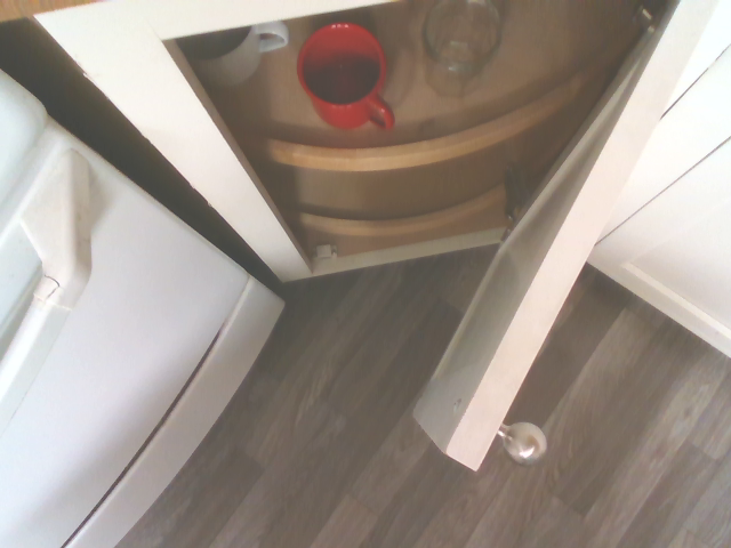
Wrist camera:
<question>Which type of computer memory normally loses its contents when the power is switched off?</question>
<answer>Random-access memory (RAM)</answer>
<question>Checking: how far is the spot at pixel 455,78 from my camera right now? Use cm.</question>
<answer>72.5</answer>
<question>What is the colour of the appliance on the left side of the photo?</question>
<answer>The appliance on the left is white.</answer>
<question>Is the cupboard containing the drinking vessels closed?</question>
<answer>No, the cupboard is open.</answer>
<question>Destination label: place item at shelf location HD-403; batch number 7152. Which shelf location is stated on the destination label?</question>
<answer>The stated shelf location is HD-403.</answer>
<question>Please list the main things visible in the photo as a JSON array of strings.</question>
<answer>["mug", "white cup", "clear glass", "open cupboard", "curved shelf edges", "round door knob", "white appliance", "wood-effect floor"]</answer>
